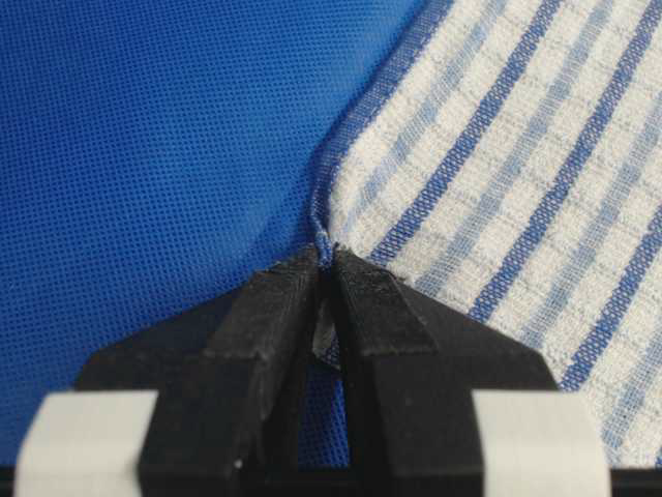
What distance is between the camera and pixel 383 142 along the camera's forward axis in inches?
6.59

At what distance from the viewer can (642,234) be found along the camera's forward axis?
0.556 feet

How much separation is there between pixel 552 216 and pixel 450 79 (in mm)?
45

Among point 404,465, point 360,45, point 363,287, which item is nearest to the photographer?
point 404,465

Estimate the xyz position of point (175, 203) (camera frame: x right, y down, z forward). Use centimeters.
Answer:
(-3.4, -1.0, 15.7)

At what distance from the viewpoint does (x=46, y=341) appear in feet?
0.49

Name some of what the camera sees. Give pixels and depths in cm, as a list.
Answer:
- towel (516, 156): 17.3 cm

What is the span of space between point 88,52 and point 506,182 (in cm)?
11.2

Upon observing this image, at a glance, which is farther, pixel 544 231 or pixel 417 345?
pixel 544 231

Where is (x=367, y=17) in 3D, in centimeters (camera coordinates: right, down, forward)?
(1.3, -5.9, 17.2)

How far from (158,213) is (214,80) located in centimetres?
3.7

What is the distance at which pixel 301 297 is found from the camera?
124 millimetres

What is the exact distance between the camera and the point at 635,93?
182 mm

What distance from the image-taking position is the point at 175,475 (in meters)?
0.07

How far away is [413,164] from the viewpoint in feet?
0.56

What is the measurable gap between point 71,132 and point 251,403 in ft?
0.36

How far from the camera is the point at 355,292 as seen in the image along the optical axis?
12.0 cm

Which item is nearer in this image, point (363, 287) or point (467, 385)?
point (467, 385)
